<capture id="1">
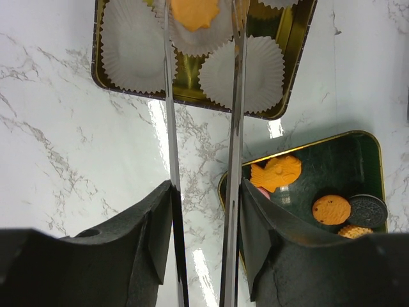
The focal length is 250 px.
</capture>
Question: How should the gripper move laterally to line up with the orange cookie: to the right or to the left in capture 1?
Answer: Right

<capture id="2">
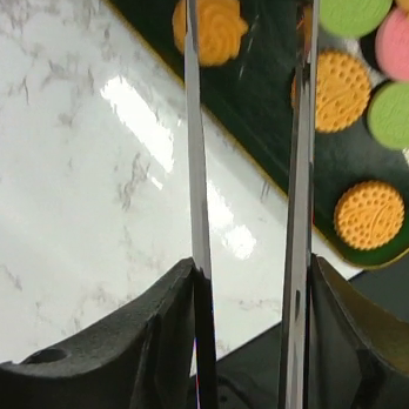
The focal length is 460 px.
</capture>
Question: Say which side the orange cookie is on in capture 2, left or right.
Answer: Right

